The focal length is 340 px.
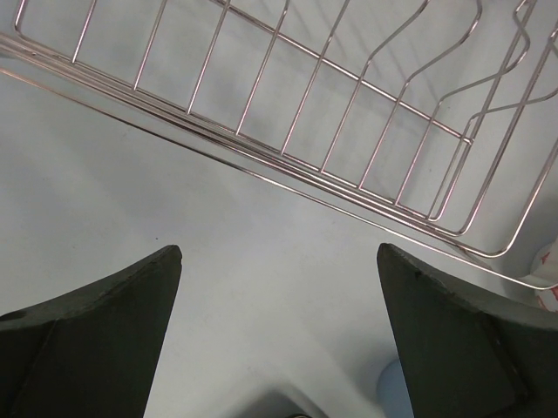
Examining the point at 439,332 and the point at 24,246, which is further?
the point at 24,246

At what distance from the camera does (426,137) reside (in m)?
0.264

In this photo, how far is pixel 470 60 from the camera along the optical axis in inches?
10.28

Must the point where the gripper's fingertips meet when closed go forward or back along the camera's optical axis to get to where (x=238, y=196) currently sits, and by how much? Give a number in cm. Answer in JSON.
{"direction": "forward", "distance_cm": 8.2}

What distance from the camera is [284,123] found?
23.0 cm

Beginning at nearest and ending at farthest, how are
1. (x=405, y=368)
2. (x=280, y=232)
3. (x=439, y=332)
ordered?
(x=439, y=332) → (x=405, y=368) → (x=280, y=232)

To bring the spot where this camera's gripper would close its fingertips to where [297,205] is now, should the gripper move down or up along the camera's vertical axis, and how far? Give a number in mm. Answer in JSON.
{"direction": "up", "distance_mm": 22}

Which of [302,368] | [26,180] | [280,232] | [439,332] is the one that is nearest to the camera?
[439,332]

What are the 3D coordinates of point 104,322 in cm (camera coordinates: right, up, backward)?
(-4.6, -2.9, -8.7)

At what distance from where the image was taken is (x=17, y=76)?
18.4 cm

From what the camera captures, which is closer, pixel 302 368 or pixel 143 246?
pixel 143 246

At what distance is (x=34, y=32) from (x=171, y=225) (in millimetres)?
129

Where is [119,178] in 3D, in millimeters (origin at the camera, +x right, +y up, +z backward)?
(-100, 21, -208)

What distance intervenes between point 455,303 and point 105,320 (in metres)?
0.088

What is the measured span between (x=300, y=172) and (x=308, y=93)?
54mm

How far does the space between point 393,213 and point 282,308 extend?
11.4cm

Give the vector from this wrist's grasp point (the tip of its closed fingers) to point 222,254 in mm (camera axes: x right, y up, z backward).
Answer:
(-39, -12, -87)

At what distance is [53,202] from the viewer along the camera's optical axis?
0.658ft

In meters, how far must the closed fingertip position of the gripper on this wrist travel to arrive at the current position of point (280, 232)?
0.095

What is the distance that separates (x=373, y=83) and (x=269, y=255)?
0.144 meters

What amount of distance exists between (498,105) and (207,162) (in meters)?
0.239

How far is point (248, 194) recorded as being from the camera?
233 mm

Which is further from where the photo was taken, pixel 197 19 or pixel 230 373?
pixel 230 373

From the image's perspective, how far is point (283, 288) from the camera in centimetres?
25.5

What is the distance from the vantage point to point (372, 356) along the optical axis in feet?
0.954

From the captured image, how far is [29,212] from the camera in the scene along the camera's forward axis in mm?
198

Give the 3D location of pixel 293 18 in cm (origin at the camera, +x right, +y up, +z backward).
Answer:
(0.7, 12.5, -21.9)
